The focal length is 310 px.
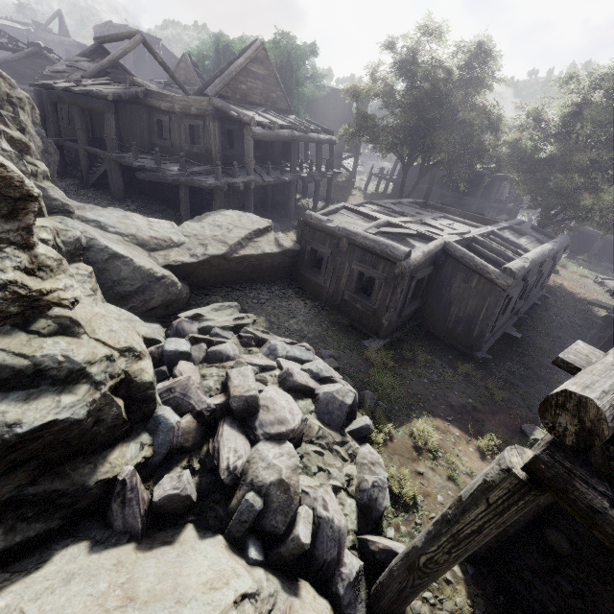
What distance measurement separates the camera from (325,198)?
92.5ft

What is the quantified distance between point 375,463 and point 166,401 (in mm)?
4030

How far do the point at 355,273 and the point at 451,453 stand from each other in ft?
19.2

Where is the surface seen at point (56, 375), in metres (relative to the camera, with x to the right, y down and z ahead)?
(-3.08, 0.84, 3.77)

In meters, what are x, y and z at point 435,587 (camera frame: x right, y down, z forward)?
(2.00, 4.38, 4.79)

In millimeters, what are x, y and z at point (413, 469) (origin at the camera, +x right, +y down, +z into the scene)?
(2209, 3389, 6398)

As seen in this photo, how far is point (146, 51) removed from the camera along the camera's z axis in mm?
47562

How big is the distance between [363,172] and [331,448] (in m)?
65.6

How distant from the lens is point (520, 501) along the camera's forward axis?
268cm

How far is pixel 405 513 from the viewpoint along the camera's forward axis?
5594 millimetres

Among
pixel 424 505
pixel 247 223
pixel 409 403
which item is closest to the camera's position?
pixel 424 505

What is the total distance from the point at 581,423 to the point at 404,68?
26.4 meters

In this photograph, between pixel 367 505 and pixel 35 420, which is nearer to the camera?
pixel 35 420

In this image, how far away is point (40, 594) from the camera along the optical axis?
3.24 metres

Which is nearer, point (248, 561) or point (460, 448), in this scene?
point (248, 561)

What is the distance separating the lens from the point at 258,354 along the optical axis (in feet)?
25.1

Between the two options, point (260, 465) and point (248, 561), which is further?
point (260, 465)

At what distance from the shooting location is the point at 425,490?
606cm

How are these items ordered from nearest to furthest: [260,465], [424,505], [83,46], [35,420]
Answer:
1. [35,420]
2. [260,465]
3. [424,505]
4. [83,46]

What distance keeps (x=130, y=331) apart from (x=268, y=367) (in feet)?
9.44

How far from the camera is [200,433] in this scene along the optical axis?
17.3 feet

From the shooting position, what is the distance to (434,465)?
6602mm

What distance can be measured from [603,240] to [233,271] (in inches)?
1234
